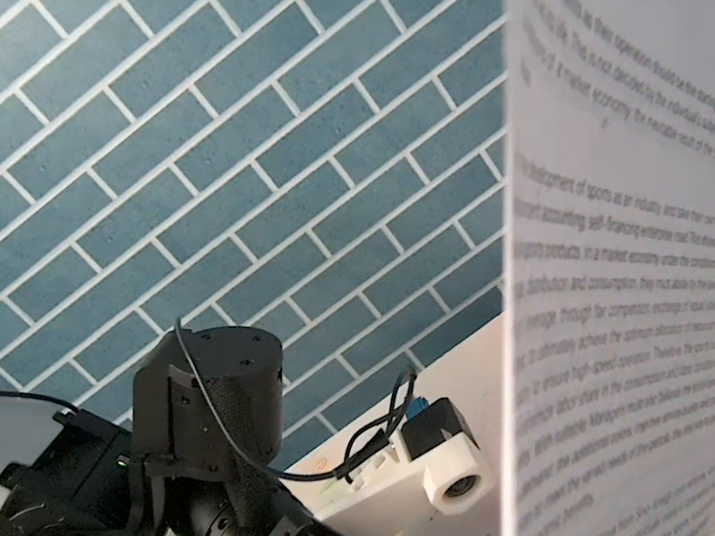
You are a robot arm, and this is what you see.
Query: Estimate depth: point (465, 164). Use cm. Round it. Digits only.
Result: 59
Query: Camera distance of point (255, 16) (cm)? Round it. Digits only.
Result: 57
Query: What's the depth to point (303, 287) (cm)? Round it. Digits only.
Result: 65
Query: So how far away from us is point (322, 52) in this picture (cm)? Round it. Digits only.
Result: 57
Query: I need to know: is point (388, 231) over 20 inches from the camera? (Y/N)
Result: Y.
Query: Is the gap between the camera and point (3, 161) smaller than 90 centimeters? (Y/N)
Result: Y.
